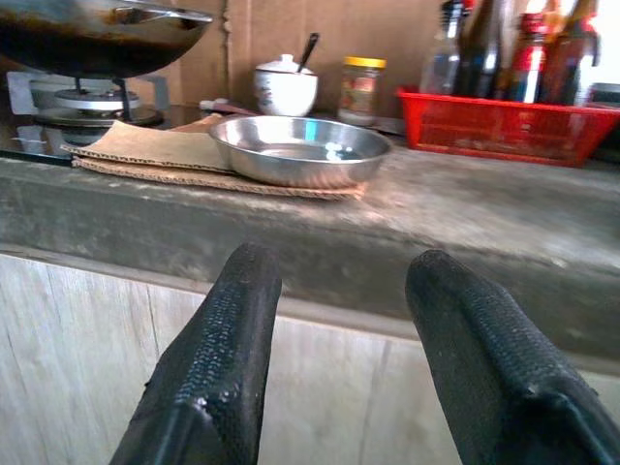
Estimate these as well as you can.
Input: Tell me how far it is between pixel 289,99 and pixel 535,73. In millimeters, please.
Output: 393 millimeters
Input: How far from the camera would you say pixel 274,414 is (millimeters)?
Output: 405 millimeters
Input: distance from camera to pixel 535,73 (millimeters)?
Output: 557 millimeters
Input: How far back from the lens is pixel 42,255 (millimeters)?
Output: 401 millimeters
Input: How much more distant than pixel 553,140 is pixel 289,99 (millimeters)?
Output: 157 millimeters
